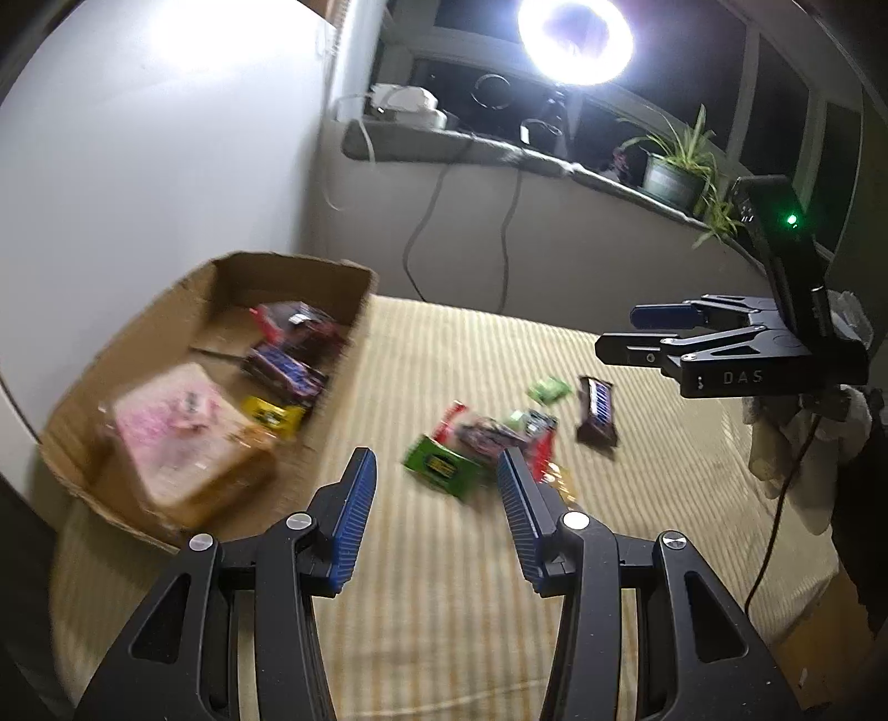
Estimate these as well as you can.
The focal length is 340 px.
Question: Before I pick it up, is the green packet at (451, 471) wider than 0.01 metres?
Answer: yes

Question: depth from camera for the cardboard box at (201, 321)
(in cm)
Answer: roughly 26.1 centimetres

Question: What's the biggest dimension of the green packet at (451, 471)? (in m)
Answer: roughly 0.045 metres

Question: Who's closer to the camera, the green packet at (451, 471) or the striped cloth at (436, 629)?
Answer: the striped cloth

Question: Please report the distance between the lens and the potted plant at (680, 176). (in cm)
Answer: roughly 53.0 centimetres

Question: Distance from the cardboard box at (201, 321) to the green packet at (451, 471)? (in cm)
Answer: roughly 25.7 centimetres

